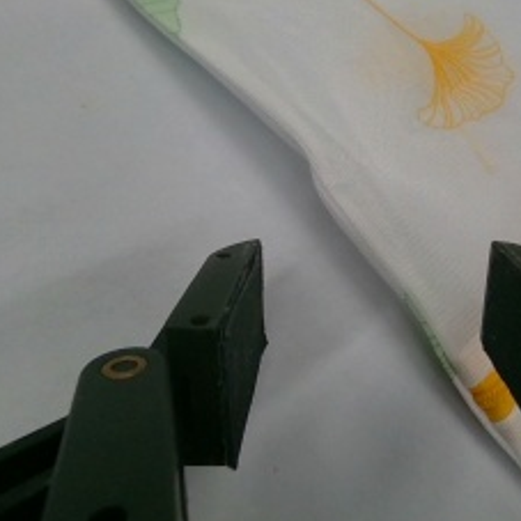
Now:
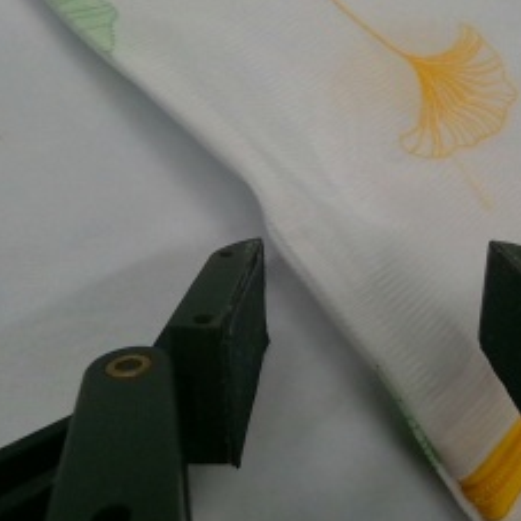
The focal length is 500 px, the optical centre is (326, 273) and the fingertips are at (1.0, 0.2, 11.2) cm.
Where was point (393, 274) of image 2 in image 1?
[416, 222]
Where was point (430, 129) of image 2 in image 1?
[441, 105]
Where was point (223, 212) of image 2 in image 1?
[272, 171]
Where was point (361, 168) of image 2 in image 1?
[384, 139]
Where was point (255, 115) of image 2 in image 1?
[296, 91]
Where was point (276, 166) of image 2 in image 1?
[315, 134]
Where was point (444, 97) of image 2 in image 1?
[452, 78]
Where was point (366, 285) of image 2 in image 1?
[395, 231]
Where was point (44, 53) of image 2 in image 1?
[115, 35]
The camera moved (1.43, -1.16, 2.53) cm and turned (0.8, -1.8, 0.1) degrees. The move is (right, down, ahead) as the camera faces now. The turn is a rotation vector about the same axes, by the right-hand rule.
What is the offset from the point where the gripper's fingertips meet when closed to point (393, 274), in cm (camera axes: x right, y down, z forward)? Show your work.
In image 1: (416, 222)
Lens distortion: small
Without the rotation = (416, 222) rotated by (-0.8, 1.8, -0.1) degrees = (432, 229)
Parallax in y = 229 − 274 = -45 px
Pixels from centre = 229 − 273 = -44 px
Depth = (focal length × move down − pixels from centre × move ahead) / parallax = (500 × (-1.16) − (-44) × 2.53) / (-45) = (-580 − (-111.32)) / (-45) = -468.68 / (-45) = 10.4 cm
Right of the camera = (x − centre x) × depth / focal length = (393 − 326) × 10.4 / 500 = 1.4 cm
Down from the camera = (y − centre y) × depth / focal length = (274 − 273) × 10.4 / 500 = 0.0 cm
From the fingertips = (right, down, depth) − fingertips = (1.4, 0.0, 10.4) − (1.0, 0.2, 11.2) = (0.4, -0.2, -0.8) cm
Between the fingers? yes
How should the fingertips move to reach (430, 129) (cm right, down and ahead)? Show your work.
In image 1: (441, 105)
Lens distortion: small
Without the rotation = (441, 105) rotated by (-0.8, 1.8, -0.1) degrees = (457, 111)
Parallax in x = 457 − 430 = 27 px
Pixels from centre = 457 − 326 = 131 px
Depth = (focal length × move right − pixels from centre × move ahead) / parallax = (500 × 1.43 − 131 × 2.53) / 27 = (715 − 331.43) / 27 = 383.57 / 27 = 14.2 cm
Right of the camera = (x − centre x) × depth / focal length = (430 − 326) × 14.2 / 500 = 3.0 cm
Down from the camera = (y − centre y) × depth / focal length = (129 − 273) × 14.2 / 500 = -4.1 cm
From the fingertips = (right, down, depth) − fingertips = (3.0, -4.1, 14.2) − (1.0, 0.2, 11.2) = (2.0, -4.3, 3.0) cm
Between the fingers? no
